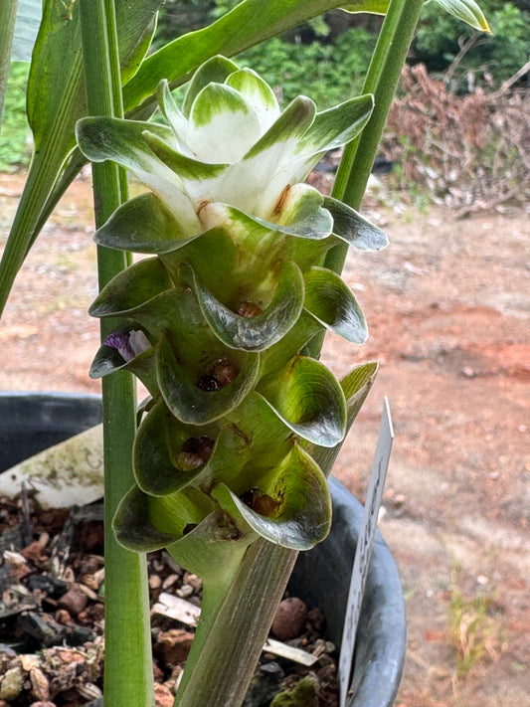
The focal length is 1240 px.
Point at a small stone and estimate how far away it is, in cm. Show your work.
Position in the image: (289, 618)
Endpoints: (280, 639), (297, 598)
Span in pixels = sqrt((297 - 280)^2 + (639 - 598)^2) = 44 px
True span ≈ 1.8 cm
Distance = focal length * true span / span in pixels = 1240 * 1.8 / 44 = 50.7 cm
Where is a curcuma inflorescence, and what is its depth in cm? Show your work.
Position in the image: (229, 315)
Endpoints: (221, 582), (229, 61)
Span in pixels = sqrt((229 - 221)^2 + (582 - 61)^2) = 521 px
True span ≈ 13.4 cm
Distance = focal length * true span / span in pixels = 1240 * 13.4 / 521 = 31.9 cm
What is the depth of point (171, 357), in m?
0.319
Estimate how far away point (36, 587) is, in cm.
49.8
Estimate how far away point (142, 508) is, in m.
0.336
